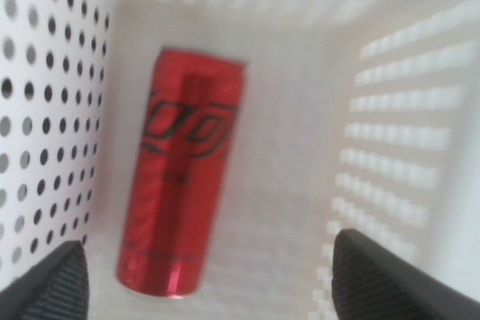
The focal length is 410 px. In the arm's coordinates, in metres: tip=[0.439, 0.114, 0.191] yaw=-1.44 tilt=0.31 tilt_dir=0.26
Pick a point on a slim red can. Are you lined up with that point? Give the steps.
Slim red can: at (182, 171)
Where the gripper would land: (218, 195)
Offset right in the image ≈ -0.018 m
Offset up in the image ≈ 0.022 m
Image right, in the arm's axes = (cos(yaw), sin(yaw)) = (cos(-1.44), sin(-1.44)) = (0.130, -0.991)
Image up, in the arm's axes = (-sin(yaw), cos(yaw)) = (0.991, 0.130)
Move = offset right · image right + offset up · image up = -0.018 · (0.130, -0.991) + 0.022 · (0.991, 0.130) = (0.019, 0.021) m
Target = tip + move = (0.439, 0.114) + (0.019, 0.021) = (0.458, 0.135) m
Distance to move = √(0.019² + 0.021²) = 0.028 m
Lined up (within 0.02 m)? 0.028 ≥ 0.02, so no
